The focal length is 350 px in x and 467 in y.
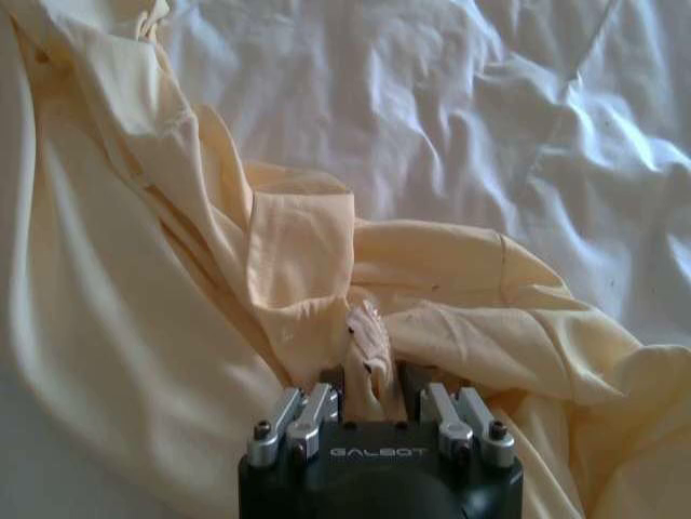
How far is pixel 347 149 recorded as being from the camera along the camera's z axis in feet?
1.03

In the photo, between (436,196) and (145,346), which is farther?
(436,196)

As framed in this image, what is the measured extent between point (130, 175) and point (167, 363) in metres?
0.11

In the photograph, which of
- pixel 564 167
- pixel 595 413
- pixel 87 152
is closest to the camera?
pixel 595 413

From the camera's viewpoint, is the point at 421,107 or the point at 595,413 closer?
the point at 595,413

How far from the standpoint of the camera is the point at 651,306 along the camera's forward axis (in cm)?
26.5

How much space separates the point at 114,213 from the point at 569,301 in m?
0.33

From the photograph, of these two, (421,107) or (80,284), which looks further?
(421,107)

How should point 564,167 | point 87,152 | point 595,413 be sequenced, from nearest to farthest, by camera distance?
point 595,413 < point 87,152 < point 564,167

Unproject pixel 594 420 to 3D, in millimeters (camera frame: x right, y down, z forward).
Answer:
(156, 73, 222)

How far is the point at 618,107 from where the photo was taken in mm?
344

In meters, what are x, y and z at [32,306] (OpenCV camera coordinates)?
(-0.201, 0.019, 0.220)

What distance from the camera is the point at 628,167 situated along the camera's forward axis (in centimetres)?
30.6

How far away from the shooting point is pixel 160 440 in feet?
0.69

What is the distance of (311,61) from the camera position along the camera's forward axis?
359 mm

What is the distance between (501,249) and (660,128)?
22.3cm

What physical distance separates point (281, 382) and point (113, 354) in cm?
11.0

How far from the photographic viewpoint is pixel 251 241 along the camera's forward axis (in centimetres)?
22.9

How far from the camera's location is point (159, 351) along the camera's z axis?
22.8 cm

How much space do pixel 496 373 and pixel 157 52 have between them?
0.36 meters

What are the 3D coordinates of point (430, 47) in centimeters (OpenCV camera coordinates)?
(8.4, -17.3, 36.7)

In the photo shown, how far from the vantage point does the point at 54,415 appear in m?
0.21

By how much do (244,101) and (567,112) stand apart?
1.014ft
